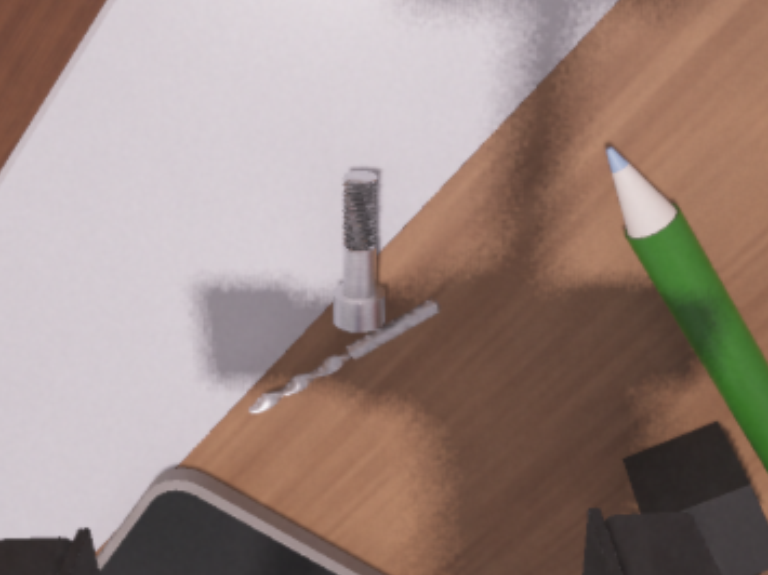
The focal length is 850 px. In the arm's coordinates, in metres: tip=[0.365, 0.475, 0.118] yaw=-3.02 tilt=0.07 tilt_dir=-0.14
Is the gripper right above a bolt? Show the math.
Bolt: at (360, 258)
Where the gripper would land: (383, 278)
Gap right in the picture ≈ -0.004 m
Gap up in the picture ≈ 0.010 m
Picture right, in the arm's axes = (cos(yaw), sin(yaw)) = (cos(-3.02), sin(-3.02)) = (-0.993, -0.121)
Picture up, in the arm's axes = (-sin(yaw), cos(yaw)) = (0.121, -0.993)
Move = gap right × picture right + gap up × picture up = -0.004 × (-0.993, -0.121) + 0.010 × (0.121, -0.993) = (0.005, -0.009) m
Target = tip + move = (0.365, 0.475) + (0.005, -0.009) = (0.370, 0.466) m
Length of the move = √(0.005² + (-0.009)²) = 0.010 m
Lined up (within 0.02 m)? 0.010 < 0.02, so yes
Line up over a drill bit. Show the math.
Drill bit: at (351, 353)
Where the gripper would land: (383, 278)
Gap right in the picture ≈ -0.007 m
Gap up in the picture ≈ -0.018 m
Picture right, in the arm's axes = (cos(yaw), sin(yaw)) = (cos(-3.02), sin(-3.02)) = (-0.993, -0.121)
Picture up, in the arm's axes = (-sin(yaw), cos(yaw)) = (0.121, -0.993)
Move = gap right × picture right + gap up × picture up = -0.007 × (-0.993, -0.121) + (-0.018) × (0.121, -0.993) = (0.005, 0.019) m
Target = tip + move = (0.365, 0.475) + (0.005, 0.019) = (0.370, 0.494) m
Length of the move = √(0.005² + 0.019²) = 0.01965 m
Already lined up (within 0.02 m)? 0.01965 < 0.02, so yes
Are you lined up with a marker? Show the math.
Marker: at (719, 336)
Where the gripper would land: (383, 278)
Gap right in the picture ≈ 0.077 m
Gap up in the picture ≈ -0.008 m
Picture right, in the arm's axes = (cos(yaw), sin(yaw)) = (cos(-3.02), sin(-3.02)) = (-0.993, -0.121)
Picture up, in the arm's axes = (-sin(yaw), cos(yaw)) = (0.121, -0.993)
Move = gap right × picture right + gap up × picture up = 0.077 × (-0.993, -0.121) + (-0.008) × (0.121, -0.993) = (-0.077, -0.001) m
Target = tip + move = (0.365, 0.475) + (-0.077, -0.001) = (0.288, 0.474) m
Length of the move = √((-0.077)² + (-0.001)²) = 0.077 m
Lined up (within 0.02 m)? 0.077 ≥ 0.02, so no
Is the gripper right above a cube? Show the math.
Cube: at (712, 496)
Where the gripper would land: (383, 278)
Gap right in the picture ≈ 0.076 m
Gap up in the picture ≈ -0.045 m
Picture right, in the arm's axes = (cos(yaw), sin(yaw)) = (cos(-3.02), sin(-3.02)) = (-0.993, -0.121)
Picture up, in the arm's axes = (-sin(yaw), cos(yaw)) = (0.121, -0.993)
Move = gap right × picture right + gap up × picture up = 0.076 × (-0.993, -0.121) + (-0.045) × (0.121, -0.993) = (-0.081, 0.035) m
Target = tip + move = (0.365, 0.475) + (-0.081, 0.035) = (0.284, 0.510) m
Length of the move = √((-0.081)² + 0.035²) = 0.088 m
Lined up (within 0.02 m)? 0.088 ≥ 0.02, so no
